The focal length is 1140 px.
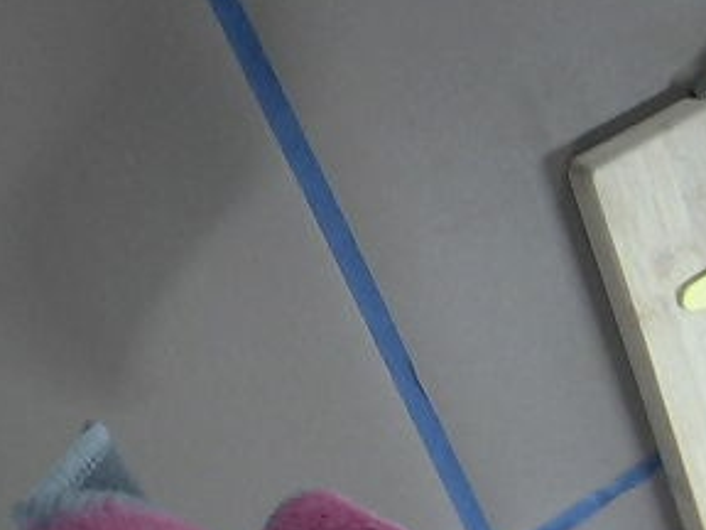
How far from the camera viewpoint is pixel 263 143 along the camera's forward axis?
403mm

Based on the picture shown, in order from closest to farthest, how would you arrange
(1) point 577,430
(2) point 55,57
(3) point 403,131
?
(2) point 55,57 < (3) point 403,131 < (1) point 577,430

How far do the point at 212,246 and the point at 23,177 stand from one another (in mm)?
71

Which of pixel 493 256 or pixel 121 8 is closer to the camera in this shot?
pixel 121 8

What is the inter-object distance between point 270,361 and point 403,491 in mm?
82

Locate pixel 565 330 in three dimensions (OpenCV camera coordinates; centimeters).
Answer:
(8.5, 2.6, 46.7)

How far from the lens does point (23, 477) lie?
400mm

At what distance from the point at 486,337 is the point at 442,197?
2.41 inches

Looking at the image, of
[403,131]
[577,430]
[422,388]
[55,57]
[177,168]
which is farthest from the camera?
[577,430]

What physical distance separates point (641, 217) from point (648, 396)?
8.2 cm

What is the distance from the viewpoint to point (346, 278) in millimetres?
427

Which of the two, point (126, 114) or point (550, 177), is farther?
point (550, 177)

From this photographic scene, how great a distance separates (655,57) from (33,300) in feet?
0.827

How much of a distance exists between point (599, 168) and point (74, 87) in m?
0.195

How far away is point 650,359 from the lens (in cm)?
46.8

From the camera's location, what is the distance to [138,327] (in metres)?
0.402

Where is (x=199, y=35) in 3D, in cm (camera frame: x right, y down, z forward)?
(-5.2, -7.8, 38.5)

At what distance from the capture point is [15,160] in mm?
373

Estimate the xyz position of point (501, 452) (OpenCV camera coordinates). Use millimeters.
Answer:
(60, 77, 471)

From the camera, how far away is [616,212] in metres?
0.443

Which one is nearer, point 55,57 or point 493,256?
point 55,57

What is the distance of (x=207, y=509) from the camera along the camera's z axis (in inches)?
16.90

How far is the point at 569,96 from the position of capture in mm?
441
